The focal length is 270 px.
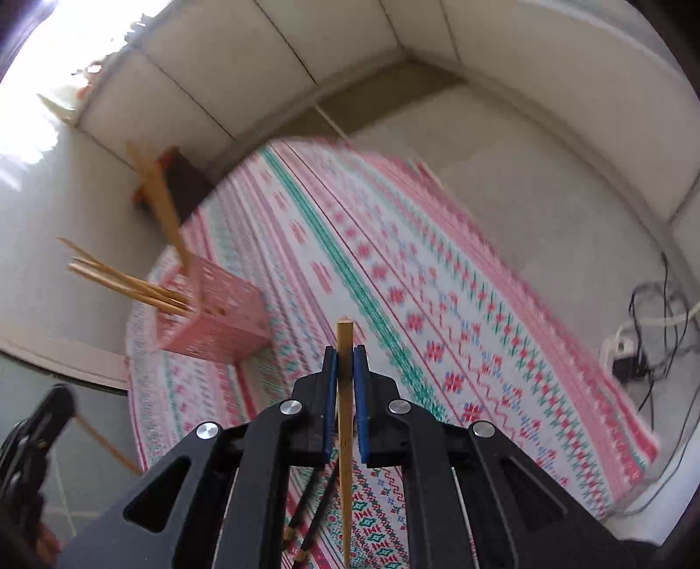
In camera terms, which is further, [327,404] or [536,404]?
[536,404]

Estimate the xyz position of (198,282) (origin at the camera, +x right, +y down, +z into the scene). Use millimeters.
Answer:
(-125, -6, 206)

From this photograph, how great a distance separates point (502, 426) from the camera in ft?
0.507

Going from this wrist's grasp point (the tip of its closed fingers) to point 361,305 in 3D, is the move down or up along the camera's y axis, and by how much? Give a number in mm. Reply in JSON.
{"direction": "up", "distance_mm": 22}

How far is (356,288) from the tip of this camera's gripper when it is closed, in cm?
12.5

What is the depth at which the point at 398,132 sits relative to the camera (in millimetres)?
682

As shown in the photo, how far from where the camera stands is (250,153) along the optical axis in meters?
0.993

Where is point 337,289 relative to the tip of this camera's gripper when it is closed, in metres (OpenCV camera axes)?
(-0.009, -0.036, 0.128)

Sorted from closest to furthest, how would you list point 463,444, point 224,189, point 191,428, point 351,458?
point 463,444, point 351,458, point 191,428, point 224,189

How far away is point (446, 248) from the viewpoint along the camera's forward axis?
0.733 ft

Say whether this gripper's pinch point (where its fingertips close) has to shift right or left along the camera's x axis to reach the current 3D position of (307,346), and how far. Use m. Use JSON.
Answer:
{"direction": "left", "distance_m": 0.037}

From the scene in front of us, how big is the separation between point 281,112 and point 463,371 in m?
1.147

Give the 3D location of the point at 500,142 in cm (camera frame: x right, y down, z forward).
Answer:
(39.2, -37.0, 52.6)

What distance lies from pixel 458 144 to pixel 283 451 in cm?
73.0

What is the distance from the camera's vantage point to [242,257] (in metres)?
0.341

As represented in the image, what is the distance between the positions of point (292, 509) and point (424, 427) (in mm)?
229

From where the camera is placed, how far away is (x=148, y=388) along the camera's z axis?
353mm

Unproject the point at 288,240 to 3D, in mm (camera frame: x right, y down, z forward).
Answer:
(-68, -59, 313)

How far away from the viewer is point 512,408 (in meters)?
0.155

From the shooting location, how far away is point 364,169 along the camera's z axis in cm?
30.6

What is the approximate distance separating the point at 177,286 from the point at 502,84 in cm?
87.5

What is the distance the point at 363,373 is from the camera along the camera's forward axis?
93 mm

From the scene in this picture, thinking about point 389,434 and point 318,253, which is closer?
point 389,434

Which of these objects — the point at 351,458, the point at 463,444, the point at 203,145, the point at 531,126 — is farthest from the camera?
the point at 203,145

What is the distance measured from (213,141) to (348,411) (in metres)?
1.174

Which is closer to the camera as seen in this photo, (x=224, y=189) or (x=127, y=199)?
(x=224, y=189)

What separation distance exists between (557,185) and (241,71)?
106.7cm
